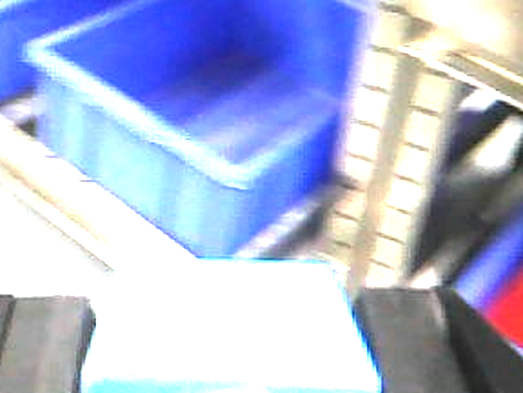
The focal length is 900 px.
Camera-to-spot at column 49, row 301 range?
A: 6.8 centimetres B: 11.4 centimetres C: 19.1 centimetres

B

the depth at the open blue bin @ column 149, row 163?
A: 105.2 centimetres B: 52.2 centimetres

A

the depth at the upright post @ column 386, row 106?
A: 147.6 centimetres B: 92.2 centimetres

B

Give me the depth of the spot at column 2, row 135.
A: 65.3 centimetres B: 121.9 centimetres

B

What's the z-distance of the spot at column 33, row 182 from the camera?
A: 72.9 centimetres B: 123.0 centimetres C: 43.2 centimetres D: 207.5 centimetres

B

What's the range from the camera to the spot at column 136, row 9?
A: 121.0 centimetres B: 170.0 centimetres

A

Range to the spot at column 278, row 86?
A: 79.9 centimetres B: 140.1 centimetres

B

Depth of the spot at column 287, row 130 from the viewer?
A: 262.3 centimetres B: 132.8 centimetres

B

